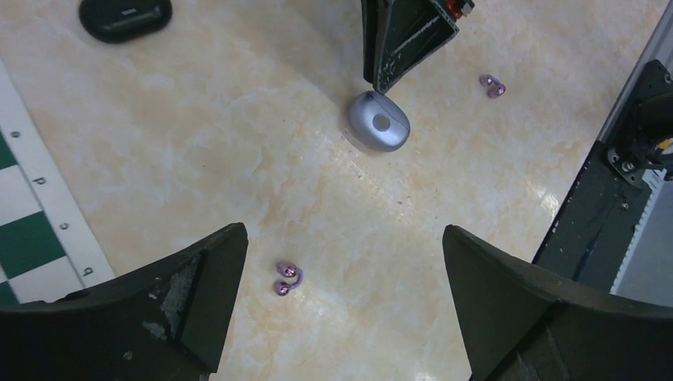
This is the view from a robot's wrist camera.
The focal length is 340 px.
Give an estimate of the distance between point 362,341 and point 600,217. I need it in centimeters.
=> Around 35.2 cm
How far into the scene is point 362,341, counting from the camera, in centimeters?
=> Around 32.3 cm
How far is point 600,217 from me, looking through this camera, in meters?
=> Around 0.438 m
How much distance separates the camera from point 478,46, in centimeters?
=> Around 40.2 cm
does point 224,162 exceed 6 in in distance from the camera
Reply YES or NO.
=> YES
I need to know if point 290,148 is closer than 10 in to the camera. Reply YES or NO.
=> NO
